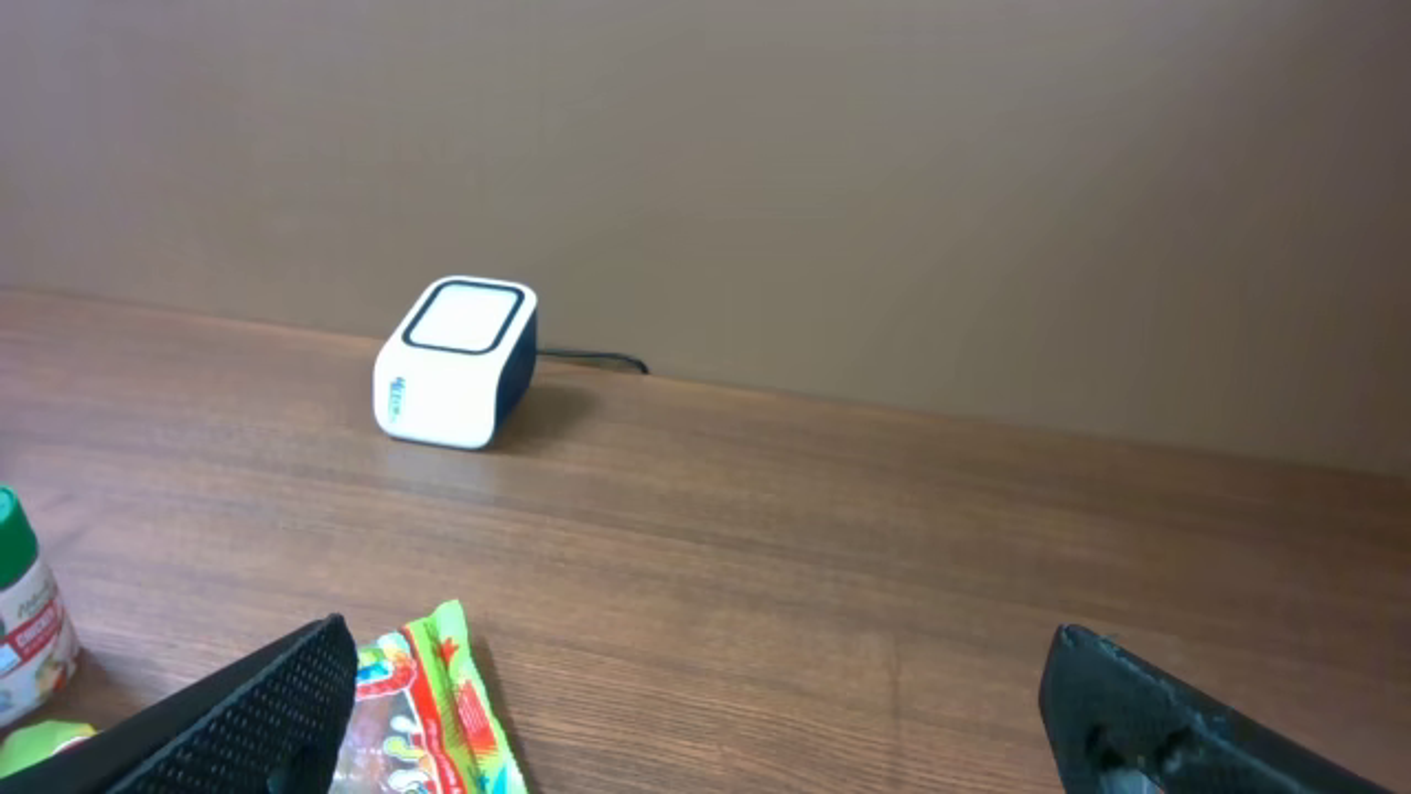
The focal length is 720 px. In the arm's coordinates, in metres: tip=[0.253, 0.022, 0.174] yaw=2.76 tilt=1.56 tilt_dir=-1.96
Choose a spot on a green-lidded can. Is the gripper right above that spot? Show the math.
Green-lidded can: pixel (36, 662)
Going straight down, the gripper lands: below the picture
Error right in the picture ≈ -0.253 m
Error up in the picture ≈ 0.142 m
Picture right, in the arm's axes = (cos(yaw), sin(yaw)) = (cos(2.76), sin(2.76)) = (-0.928, 0.372)
Picture up, in the arm's axes = (-sin(yaw), cos(yaw)) = (-0.372, -0.928)
Move = error right × picture right + error up × picture up = -0.253 × (-0.928, 0.372) + 0.142 × (-0.372, -0.928) = (0.182, -0.226) m
New position = tip + move = (0.253, 0.022) + (0.182, -0.226) = (0.435, -0.204) m
Length of the move = √(0.182² + (-0.226)²) = 0.290 m
Lined up (within 0.02 m)? 0.290 ≥ 0.02, so no
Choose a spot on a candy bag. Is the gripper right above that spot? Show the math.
Candy bag: pixel (424, 739)
Going straight down, the gripper lands: below the picture
Error right in the picture ≈ -0.085 m
Error up in the picture ≈ 0.109 m
Picture right, in the arm's axes = (cos(yaw), sin(yaw)) = (cos(2.76), sin(2.76)) = (-0.928, 0.372)
Picture up, in the arm's axes = (-sin(yaw), cos(yaw)) = (-0.372, -0.928)
Move = error right × picture right + error up × picture up = -0.085 × (-0.928, 0.372) + 0.109 × (-0.372, -0.928) = (0.038, -0.133) m
New position = tip + move = (0.253, 0.022) + (0.038, -0.133) = (0.291, -0.111) m
Length of the move = √(0.038² + (-0.133)²) = 0.138 m
Lined up (within 0.02 m)? 0.138 ≥ 0.02, so no
